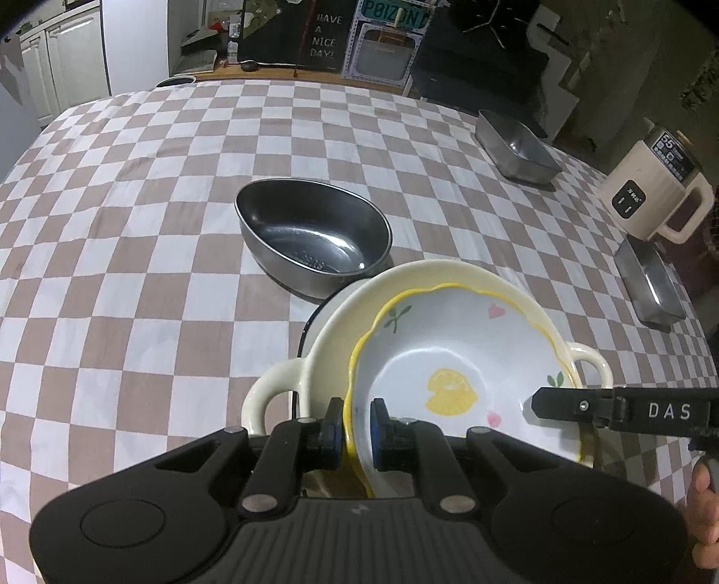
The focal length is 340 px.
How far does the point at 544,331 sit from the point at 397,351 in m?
0.099

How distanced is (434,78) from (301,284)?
1852 mm

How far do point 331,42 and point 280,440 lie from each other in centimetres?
207.2

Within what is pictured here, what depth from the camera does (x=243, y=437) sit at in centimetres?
9.2

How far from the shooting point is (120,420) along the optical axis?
0.556ft

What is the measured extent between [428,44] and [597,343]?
1.856 meters

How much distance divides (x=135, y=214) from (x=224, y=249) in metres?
0.107

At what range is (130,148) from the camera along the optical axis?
287 millimetres

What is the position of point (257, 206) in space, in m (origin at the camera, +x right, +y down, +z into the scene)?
(-0.078, -0.093, 0.238)

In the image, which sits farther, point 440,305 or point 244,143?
point 244,143

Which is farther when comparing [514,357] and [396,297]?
[514,357]

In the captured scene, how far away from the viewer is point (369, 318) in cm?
17.3

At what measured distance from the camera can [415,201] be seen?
12.75 inches

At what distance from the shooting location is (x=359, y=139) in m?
0.360

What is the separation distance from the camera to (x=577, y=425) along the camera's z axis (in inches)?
6.60

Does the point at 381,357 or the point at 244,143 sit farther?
the point at 244,143

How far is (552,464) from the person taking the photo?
71 millimetres

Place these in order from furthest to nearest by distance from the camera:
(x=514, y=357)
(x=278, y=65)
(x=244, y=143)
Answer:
(x=278, y=65)
(x=244, y=143)
(x=514, y=357)

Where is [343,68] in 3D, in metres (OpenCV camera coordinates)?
(-0.091, -1.504, 1.521)

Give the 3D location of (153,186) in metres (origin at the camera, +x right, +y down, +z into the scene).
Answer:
(-0.203, -0.139, 0.264)

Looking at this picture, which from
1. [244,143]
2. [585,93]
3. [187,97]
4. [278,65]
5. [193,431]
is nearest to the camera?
[193,431]

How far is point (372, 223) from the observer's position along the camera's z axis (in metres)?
0.241

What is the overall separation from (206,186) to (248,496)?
0.300 metres
